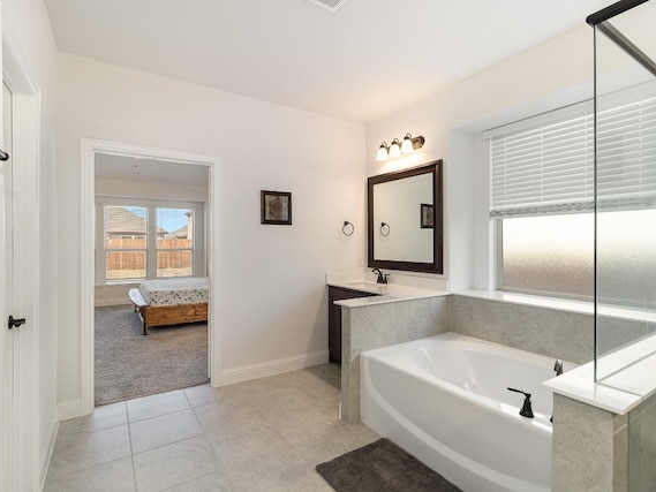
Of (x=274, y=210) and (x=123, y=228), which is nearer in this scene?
(x=274, y=210)

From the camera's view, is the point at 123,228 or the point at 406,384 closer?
the point at 406,384

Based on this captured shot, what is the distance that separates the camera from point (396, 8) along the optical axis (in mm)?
2031

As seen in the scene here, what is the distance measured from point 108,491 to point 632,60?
3.03m

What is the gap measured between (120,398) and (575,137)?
400 centimetres

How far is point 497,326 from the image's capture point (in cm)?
274

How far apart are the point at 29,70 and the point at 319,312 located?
2.88 metres

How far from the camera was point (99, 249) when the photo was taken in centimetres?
689

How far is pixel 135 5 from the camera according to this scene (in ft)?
6.55

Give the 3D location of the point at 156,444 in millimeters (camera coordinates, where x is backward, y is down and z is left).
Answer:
(-2214, 1248, 1081)

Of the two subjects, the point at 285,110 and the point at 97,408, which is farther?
the point at 285,110

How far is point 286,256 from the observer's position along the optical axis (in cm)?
349

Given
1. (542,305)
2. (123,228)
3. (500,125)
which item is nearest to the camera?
(542,305)

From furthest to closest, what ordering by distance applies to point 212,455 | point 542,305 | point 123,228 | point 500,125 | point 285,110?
point 123,228
point 285,110
point 500,125
point 542,305
point 212,455

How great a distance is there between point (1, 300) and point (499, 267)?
128 inches

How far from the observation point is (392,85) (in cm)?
303

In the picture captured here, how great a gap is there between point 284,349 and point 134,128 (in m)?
2.34

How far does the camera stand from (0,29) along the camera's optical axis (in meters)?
1.17

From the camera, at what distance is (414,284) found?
341cm

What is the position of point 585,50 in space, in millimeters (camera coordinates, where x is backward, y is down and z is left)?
(-2201, -1214, -1593)

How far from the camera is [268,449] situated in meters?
2.15

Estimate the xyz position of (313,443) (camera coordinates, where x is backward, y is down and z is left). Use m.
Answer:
(-2.23, 1.25, 0.09)

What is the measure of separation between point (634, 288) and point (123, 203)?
7926mm
